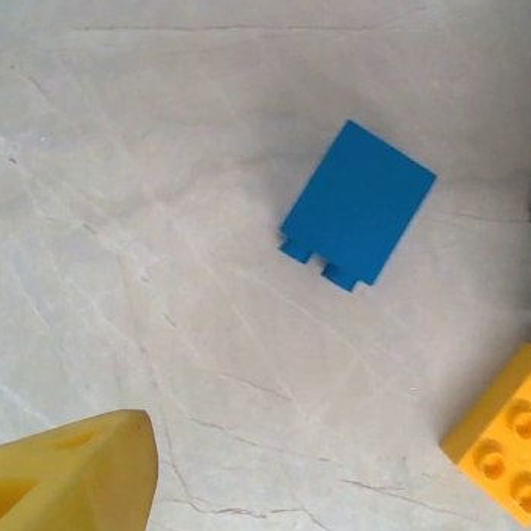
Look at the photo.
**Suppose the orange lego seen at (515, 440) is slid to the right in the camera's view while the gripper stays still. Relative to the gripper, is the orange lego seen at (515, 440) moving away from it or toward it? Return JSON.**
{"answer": "away from it"}

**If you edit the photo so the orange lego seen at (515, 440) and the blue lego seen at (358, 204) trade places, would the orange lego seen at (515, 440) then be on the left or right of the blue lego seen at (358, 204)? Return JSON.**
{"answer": "left"}

